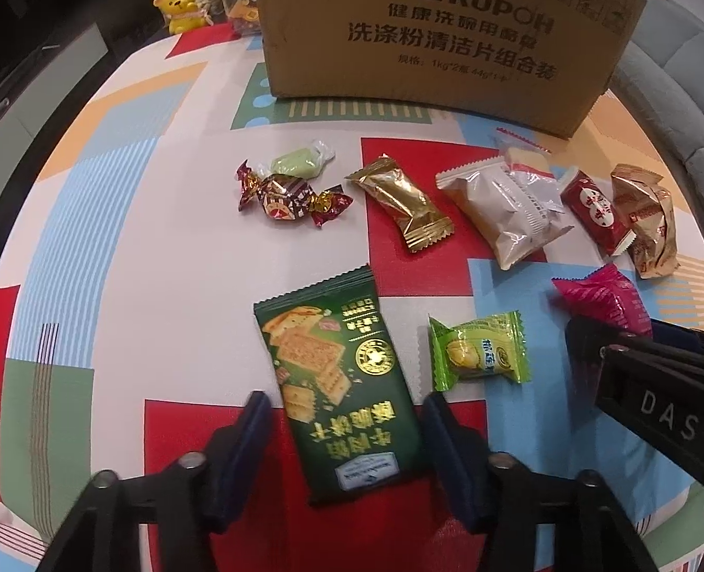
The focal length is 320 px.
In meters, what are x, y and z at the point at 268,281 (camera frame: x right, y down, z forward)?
(-0.037, -0.002, 0.141)

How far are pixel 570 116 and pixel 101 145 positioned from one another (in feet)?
1.231

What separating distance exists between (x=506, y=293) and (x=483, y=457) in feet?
0.286

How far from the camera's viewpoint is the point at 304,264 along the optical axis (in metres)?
0.145

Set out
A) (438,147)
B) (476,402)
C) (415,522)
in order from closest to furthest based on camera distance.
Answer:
(415,522), (476,402), (438,147)

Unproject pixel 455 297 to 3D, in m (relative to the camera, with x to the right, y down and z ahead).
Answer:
(0.046, 0.005, 0.139)

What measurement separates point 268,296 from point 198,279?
0.038m

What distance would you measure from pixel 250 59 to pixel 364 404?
0.302 meters

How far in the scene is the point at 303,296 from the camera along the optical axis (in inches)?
5.19

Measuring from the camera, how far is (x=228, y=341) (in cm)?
13.0

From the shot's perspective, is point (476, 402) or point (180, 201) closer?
point (476, 402)

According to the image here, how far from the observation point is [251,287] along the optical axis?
0.140m

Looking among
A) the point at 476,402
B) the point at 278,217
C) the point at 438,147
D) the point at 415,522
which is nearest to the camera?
the point at 415,522

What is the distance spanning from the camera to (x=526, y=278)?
145 millimetres

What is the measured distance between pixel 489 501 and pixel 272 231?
0.141 meters

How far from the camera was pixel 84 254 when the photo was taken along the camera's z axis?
14.9cm

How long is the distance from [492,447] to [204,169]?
211mm

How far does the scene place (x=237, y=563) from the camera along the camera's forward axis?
0.293 ft

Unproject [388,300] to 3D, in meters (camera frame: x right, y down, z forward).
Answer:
(0.016, 0.006, 0.138)

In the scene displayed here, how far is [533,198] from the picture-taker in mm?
131

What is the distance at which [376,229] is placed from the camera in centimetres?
15.3

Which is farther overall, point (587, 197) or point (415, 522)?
point (587, 197)
